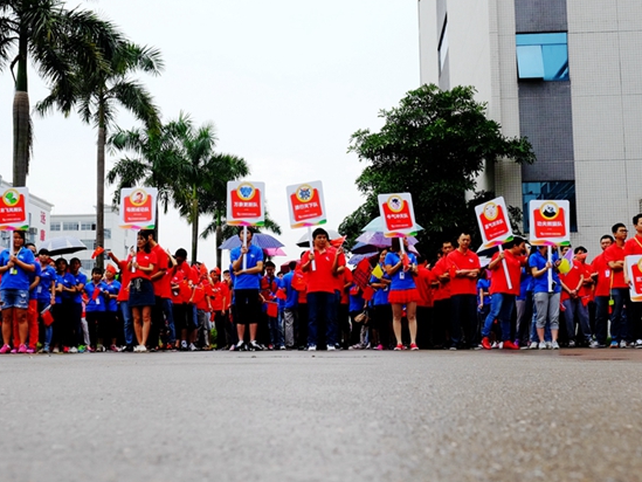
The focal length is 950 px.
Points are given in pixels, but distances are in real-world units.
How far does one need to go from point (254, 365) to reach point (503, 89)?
881 inches

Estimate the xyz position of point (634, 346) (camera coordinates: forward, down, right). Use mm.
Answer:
(15088, 1683, 4985)

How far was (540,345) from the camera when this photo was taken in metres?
14.7

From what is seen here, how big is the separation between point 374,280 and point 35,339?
6.16 meters

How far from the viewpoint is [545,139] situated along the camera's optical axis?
95.0 feet

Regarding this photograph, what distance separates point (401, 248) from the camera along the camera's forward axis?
49.1 feet

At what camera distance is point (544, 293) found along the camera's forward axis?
1505 centimetres

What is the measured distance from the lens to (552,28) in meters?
29.3

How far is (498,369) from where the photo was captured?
742 centimetres

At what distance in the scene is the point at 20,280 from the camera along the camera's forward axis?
14859mm

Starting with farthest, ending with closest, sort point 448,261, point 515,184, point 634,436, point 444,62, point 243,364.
1. point 444,62
2. point 515,184
3. point 448,261
4. point 243,364
5. point 634,436

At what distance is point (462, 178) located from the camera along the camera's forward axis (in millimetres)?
28328

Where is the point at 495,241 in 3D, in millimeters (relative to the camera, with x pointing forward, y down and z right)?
(15702, 10, 2887)

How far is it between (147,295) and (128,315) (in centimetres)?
182

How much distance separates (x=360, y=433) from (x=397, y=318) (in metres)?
11.6

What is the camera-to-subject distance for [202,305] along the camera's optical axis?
1986cm

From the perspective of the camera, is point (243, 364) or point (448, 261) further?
point (448, 261)

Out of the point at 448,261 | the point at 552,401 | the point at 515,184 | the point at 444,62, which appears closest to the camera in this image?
the point at 552,401

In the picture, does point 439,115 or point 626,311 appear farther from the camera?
point 439,115

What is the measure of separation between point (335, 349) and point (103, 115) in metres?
23.4

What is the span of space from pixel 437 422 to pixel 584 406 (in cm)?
90

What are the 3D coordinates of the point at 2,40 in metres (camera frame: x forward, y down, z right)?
(25.61, -5.42, -8.60)

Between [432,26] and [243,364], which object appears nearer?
[243,364]
